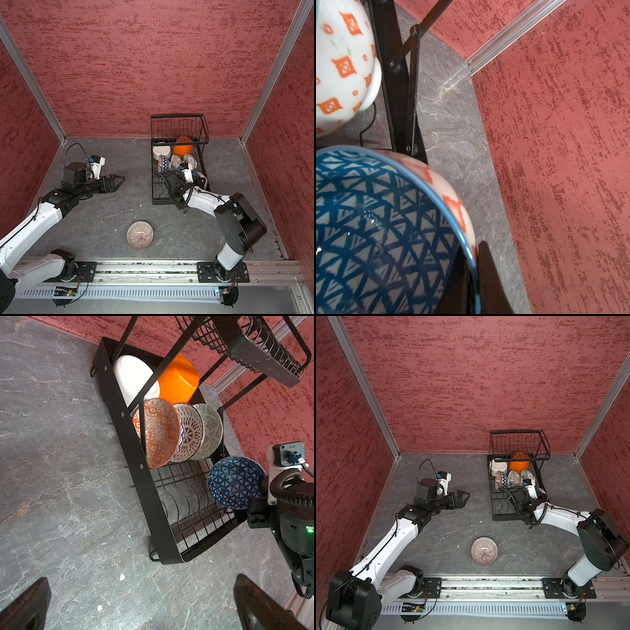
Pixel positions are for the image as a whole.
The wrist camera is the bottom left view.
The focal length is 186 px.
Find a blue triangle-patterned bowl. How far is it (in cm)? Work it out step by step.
Location: (234, 481)
Edge pixels: (219, 503), (256, 462)
Apparent size = sqrt((256 - 219)^2 + (503 - 462)^2) = 55 px
Actual size: about 11.6 cm
Depth = focal length * actual size / apparent size = 186 * 11.6 / 55 = 39.2 cm
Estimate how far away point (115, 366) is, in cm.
34.0
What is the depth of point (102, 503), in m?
0.311
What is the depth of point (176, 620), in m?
0.313
